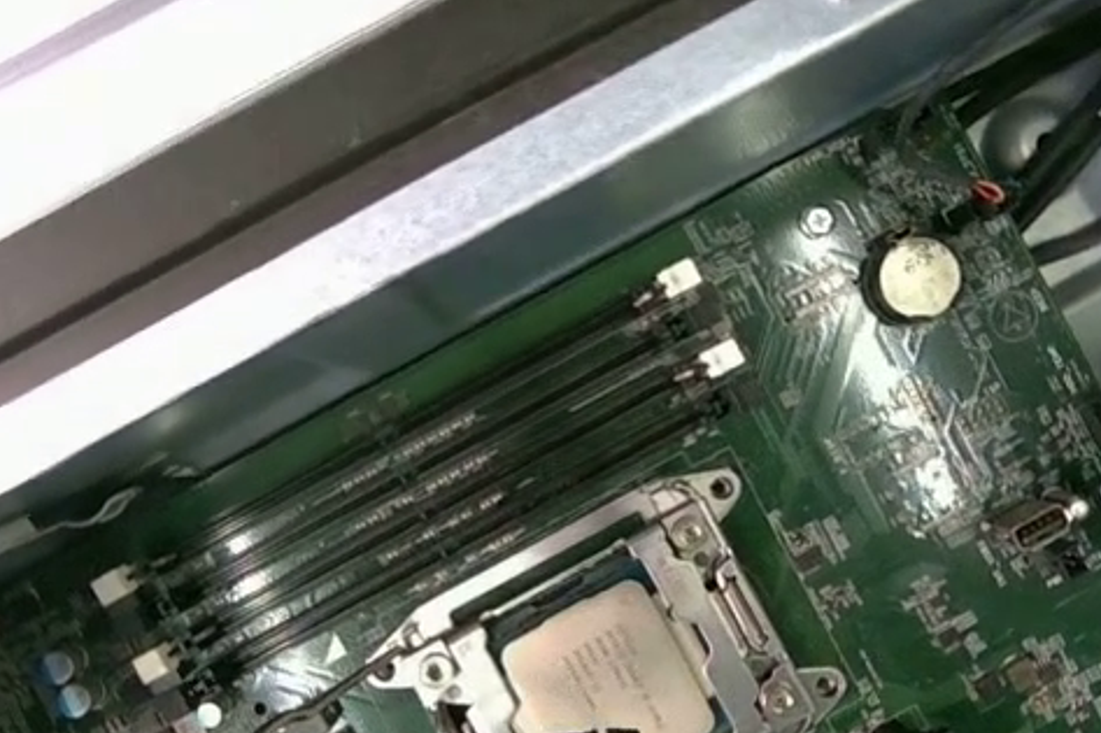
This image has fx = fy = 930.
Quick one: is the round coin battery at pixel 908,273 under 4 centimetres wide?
Yes.

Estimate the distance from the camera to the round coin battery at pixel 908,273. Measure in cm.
22.2

